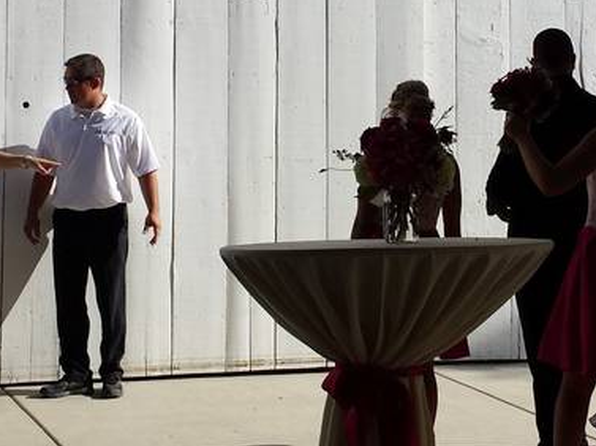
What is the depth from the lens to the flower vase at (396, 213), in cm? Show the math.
Edges: (399, 191), (395, 242)
Physical span across the view ≈ 15.7 cm
Span in pixels = √((399 − 395)² + (242 − 191)²) = 51 px
Focal length ≈ 1430 px
Distance = focal length × physical span / span in pixels = 1430 × 15.7 / 51 = 440.2 cm
